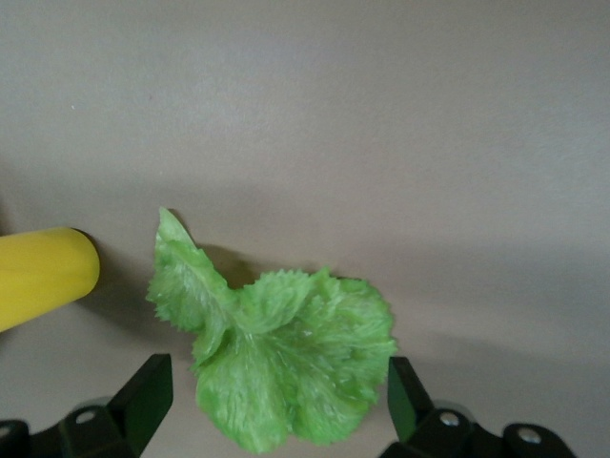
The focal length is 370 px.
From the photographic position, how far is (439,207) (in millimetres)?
202

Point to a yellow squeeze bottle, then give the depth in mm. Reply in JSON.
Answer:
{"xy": [42, 277], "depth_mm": 191}

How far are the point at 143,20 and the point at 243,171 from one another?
0.10 m

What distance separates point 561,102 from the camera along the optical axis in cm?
18.6

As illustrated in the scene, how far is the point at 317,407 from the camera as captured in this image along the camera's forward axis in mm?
217

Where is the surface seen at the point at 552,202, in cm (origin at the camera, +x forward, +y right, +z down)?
(19.3, 12.9, -1.5)

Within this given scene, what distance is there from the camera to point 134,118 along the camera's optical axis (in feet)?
0.72

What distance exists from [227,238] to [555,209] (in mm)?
182

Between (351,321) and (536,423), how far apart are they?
122 mm

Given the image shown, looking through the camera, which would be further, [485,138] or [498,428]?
[498,428]

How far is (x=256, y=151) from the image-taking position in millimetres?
211

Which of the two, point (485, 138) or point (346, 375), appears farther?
point (346, 375)

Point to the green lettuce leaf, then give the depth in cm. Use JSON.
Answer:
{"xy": [286, 362], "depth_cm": 21.8}

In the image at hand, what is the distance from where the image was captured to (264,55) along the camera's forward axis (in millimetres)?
203

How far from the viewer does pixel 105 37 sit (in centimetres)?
21.4

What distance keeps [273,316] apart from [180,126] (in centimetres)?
12.2

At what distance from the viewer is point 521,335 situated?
0.672 ft

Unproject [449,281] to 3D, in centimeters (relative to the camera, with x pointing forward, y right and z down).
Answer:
(20.6, 8.0, 2.9)
